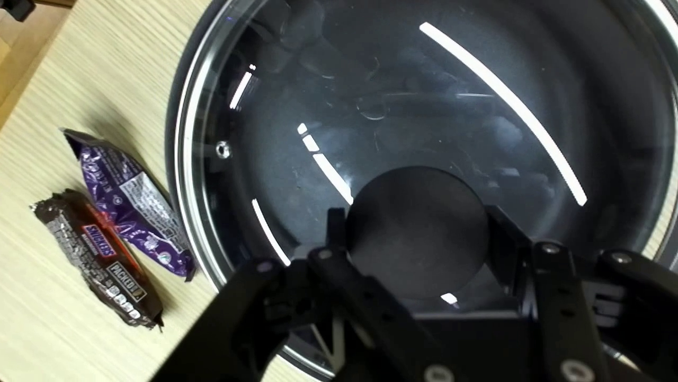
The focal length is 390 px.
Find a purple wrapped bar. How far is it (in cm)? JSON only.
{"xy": [132, 204], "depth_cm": 28.9}
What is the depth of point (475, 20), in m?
0.230
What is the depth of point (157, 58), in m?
0.272
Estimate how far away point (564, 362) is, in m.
0.073
